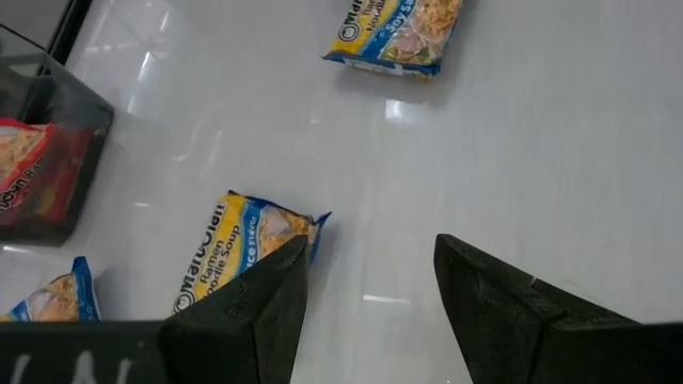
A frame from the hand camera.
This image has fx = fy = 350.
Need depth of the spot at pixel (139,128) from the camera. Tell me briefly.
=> Measured from the camera, the spot at pixel (139,128) is 39.6 centimeters away.
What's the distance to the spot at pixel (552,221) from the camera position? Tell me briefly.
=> The camera sees the spot at pixel (552,221) at a depth of 24.9 centimeters.
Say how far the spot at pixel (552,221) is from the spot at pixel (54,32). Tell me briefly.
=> distance from the spot at pixel (552,221) to the spot at pixel (54,32) is roughly 65.0 centimeters
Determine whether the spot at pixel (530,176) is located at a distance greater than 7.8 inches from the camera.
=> Yes.
